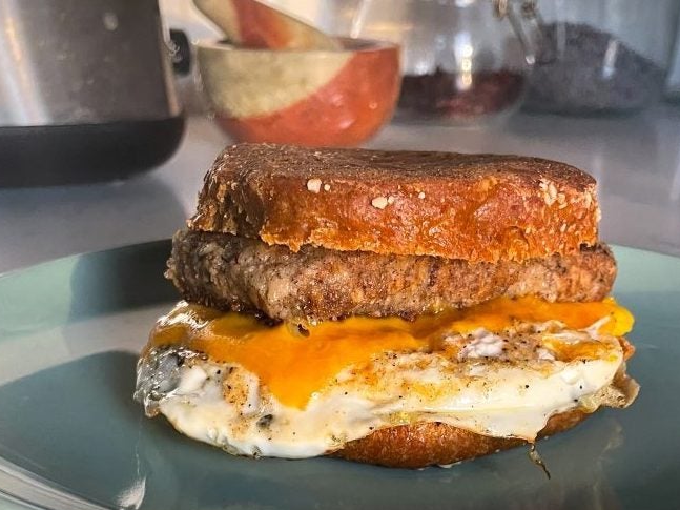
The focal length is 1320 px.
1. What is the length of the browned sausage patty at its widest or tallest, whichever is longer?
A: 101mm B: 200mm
A
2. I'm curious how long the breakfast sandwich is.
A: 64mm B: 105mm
B
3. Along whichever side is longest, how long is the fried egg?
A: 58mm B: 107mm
B
